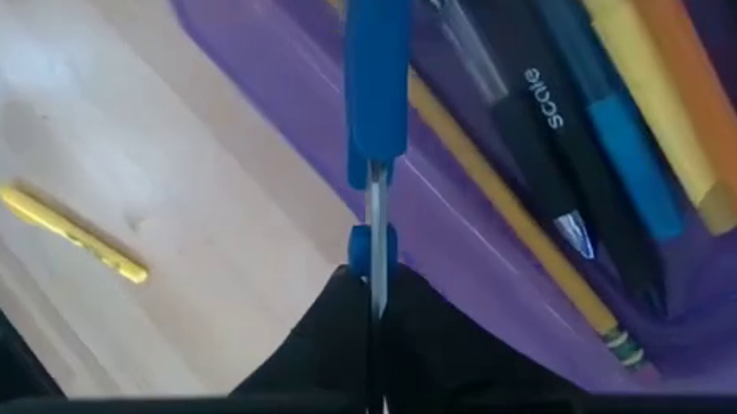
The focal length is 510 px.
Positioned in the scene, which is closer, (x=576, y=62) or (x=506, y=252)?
(x=576, y=62)

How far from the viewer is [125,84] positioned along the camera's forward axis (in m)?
0.242

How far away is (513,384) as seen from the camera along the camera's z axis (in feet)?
0.205

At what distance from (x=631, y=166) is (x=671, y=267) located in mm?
35

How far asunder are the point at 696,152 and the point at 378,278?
9.5 centimetres

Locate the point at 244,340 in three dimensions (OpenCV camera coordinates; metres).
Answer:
(-0.064, 0.069, 0.260)

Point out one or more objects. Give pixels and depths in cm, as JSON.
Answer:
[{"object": "blue scissors", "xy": [378, 49], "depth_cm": 8.1}, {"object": "box", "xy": [238, 18], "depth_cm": 20.1}]

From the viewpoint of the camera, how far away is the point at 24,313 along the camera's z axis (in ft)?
1.205

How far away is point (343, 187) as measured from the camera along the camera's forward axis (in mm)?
203

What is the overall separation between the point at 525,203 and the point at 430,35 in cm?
6.1

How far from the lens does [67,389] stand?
37.3 centimetres

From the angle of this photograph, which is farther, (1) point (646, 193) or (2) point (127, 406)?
(1) point (646, 193)

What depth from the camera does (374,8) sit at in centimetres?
7.9

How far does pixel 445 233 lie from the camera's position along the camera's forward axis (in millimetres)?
190

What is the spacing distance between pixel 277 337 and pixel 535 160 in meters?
0.151

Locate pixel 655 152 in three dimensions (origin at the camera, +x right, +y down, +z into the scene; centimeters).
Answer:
(7.7, -1.5, 14.6)

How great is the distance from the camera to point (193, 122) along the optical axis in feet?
0.754
